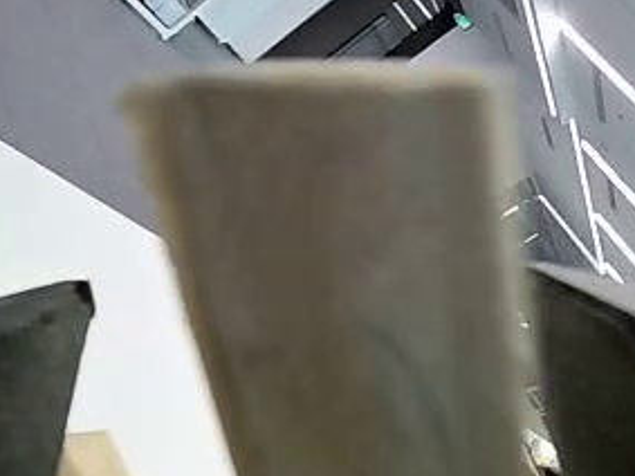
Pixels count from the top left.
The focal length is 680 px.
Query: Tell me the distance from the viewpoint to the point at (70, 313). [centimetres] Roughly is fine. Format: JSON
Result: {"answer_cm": 8}
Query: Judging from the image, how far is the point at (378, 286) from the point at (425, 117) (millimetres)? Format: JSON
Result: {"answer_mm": 21}
